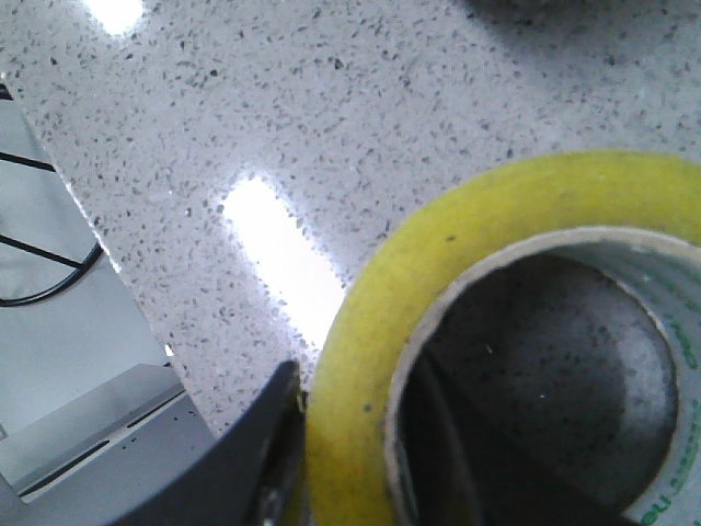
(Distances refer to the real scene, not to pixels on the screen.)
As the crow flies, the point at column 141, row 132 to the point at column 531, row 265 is 13.1 centimeters.
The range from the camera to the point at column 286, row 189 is 17.0 centimeters.
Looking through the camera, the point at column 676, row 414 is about 14.7 centimeters away.
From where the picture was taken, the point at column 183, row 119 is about 17.8 centimeters away.
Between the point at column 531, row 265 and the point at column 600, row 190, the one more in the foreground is the point at column 600, row 190.
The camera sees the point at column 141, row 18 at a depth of 18.5 centimeters.
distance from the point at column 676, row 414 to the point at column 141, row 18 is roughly 20.4 centimeters
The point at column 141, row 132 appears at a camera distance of 18.0 centimeters.
